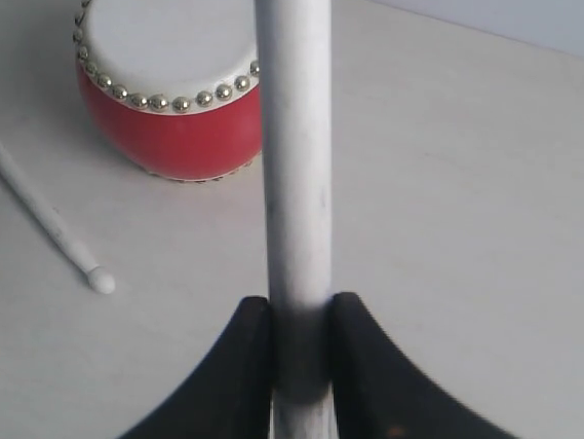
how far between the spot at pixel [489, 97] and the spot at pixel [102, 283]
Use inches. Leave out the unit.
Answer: 12.9
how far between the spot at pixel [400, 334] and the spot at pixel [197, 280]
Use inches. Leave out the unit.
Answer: 5.5
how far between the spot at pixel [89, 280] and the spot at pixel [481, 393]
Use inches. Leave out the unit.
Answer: 10.3
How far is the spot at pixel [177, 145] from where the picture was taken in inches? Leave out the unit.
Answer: 11.9
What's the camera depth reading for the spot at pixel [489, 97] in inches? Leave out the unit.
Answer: 16.3
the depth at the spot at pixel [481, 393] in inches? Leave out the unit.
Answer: 12.8
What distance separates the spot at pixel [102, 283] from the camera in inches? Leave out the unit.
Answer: 13.2
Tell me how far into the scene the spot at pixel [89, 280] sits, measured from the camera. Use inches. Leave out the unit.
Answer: 13.3
